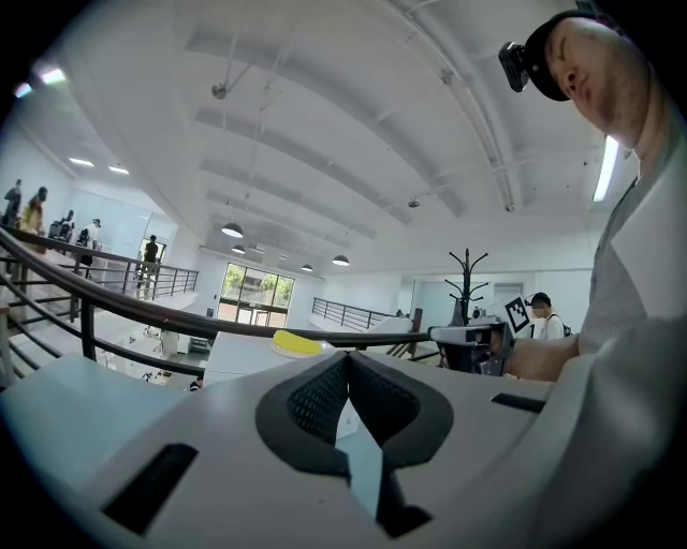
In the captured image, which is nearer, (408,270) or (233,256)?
(408,270)

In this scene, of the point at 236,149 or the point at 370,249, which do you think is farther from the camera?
the point at 370,249

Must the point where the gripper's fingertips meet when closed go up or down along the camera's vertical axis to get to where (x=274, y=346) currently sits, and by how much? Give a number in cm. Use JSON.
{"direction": "down", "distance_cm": 18.9}

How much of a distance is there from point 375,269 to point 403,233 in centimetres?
152.4

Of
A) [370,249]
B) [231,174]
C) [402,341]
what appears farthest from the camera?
[370,249]

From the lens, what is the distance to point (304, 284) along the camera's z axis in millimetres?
7201

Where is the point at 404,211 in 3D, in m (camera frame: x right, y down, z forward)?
(1.616, -1.649, 4.141)

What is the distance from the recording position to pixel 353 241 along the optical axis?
633.1 centimetres

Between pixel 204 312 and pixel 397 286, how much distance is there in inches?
315.62

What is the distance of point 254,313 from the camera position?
683.3cm

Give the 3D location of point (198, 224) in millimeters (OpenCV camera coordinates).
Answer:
(-4943, -1593, 4234)

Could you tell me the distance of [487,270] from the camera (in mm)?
2945

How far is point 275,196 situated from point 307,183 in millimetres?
1013

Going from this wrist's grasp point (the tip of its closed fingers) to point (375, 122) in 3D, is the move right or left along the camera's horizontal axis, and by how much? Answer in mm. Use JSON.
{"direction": "right", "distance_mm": 418}

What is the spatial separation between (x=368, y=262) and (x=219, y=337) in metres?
5.549

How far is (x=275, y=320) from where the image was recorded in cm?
714.4

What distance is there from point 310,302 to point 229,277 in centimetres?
390.6

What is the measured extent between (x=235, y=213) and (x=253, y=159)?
9.091ft

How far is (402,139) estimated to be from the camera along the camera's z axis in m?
2.038

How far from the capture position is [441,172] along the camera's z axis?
7.970 ft

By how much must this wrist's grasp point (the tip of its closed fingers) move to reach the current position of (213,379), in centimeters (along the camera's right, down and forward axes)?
(-25.3, 14.7, 10.8)

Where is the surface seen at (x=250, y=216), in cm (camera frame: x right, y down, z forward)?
(-329.4, -195.4, 503.3)

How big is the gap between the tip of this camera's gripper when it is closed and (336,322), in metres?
6.293

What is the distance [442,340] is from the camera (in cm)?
21.4

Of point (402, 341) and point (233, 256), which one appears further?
point (233, 256)

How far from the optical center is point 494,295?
346.6cm

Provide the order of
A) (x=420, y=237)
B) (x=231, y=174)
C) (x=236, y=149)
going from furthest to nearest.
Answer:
1. (x=420, y=237)
2. (x=231, y=174)
3. (x=236, y=149)
